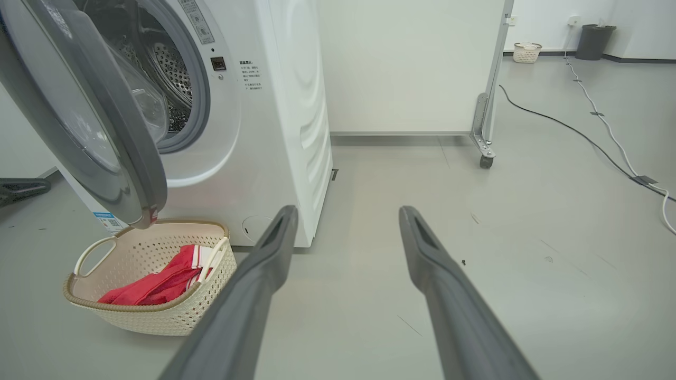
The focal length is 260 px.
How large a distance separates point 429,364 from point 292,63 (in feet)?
2.053

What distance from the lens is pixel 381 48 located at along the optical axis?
0.867 metres

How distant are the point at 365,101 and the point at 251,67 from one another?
0.658 m

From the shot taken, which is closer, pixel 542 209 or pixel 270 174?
pixel 270 174

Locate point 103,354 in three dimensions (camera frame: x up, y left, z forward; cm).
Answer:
(-29.2, 47.4, 50.4)

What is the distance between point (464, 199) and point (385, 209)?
25.0 cm

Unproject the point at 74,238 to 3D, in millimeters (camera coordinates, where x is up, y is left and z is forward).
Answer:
(-86, 851, 810)

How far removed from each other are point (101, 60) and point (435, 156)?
3.373ft

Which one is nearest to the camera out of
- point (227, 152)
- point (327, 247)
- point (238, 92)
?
point (238, 92)

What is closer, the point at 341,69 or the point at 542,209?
the point at 542,209

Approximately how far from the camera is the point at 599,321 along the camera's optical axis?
0.470 m

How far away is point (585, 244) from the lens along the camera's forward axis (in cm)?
61.5

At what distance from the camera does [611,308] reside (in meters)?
0.485

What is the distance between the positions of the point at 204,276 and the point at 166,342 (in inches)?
7.99

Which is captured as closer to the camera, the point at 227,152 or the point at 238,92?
the point at 238,92

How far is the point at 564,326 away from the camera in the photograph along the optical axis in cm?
47.4

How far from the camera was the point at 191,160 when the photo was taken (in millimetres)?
548

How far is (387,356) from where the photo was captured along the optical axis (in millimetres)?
468

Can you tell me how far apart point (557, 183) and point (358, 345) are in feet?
2.707

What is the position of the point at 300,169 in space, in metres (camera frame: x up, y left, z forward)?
(0.093, 0.080, 0.575)

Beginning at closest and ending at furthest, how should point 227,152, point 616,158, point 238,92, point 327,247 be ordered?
point 238,92 → point 227,152 → point 327,247 → point 616,158

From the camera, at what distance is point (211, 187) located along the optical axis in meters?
0.569

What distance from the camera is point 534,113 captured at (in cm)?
130.7
